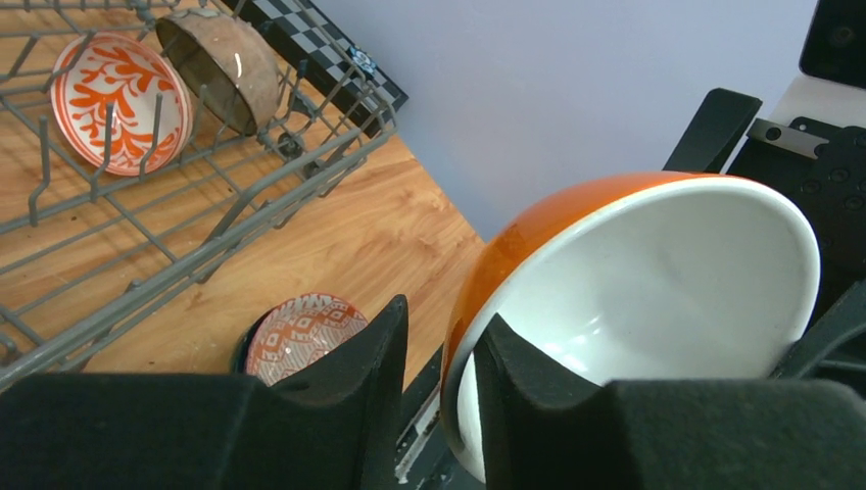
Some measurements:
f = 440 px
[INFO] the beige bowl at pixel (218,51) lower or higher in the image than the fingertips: Higher.
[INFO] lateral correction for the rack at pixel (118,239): Left.
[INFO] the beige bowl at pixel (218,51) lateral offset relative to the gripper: Left by 20 centimeters.
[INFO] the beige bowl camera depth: 39 centimeters.
